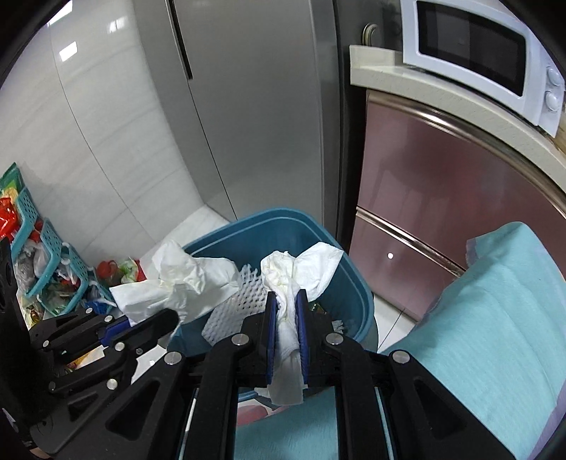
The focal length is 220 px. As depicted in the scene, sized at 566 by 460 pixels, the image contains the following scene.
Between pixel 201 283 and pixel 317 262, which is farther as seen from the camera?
pixel 201 283

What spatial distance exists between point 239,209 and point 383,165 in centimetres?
70.9

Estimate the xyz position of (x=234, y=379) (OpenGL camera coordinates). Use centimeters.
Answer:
(-1.5, -3.9, -5.4)

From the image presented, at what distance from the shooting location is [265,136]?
1.725 feet

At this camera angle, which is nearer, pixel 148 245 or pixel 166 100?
pixel 166 100

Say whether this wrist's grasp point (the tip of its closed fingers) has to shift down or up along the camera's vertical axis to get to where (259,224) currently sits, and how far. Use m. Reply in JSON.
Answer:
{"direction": "up", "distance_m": 0.066}

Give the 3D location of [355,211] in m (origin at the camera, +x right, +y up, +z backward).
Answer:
(0.223, 0.106, -0.645)

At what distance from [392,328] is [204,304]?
82.6cm

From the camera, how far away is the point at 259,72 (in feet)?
1.222

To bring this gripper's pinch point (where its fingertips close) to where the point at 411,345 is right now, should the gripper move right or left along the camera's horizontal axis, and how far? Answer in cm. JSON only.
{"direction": "right", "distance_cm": 8.1}

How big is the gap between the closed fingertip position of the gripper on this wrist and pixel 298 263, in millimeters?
27

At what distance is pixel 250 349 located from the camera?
0.224ft

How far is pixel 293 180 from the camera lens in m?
0.585

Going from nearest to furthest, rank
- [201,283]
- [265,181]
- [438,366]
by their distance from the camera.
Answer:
[438,366], [201,283], [265,181]

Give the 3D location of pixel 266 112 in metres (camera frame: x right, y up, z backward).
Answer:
(-0.042, 0.324, -0.458)

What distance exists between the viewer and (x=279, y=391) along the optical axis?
0.277ft

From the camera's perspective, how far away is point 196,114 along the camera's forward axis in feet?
2.179

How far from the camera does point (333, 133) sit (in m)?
0.439

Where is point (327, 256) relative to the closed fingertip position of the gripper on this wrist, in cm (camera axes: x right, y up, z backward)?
(2.7, 2.9, -1.1)

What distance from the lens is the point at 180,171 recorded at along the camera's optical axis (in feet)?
3.780

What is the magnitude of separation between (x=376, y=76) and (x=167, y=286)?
0.462 meters

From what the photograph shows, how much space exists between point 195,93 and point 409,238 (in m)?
0.822

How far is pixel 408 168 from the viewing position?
1.275 feet

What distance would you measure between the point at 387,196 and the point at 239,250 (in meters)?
0.385

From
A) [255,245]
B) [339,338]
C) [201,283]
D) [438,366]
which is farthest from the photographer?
[255,245]

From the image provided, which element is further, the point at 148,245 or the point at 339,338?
the point at 148,245

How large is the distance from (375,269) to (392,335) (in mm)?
301
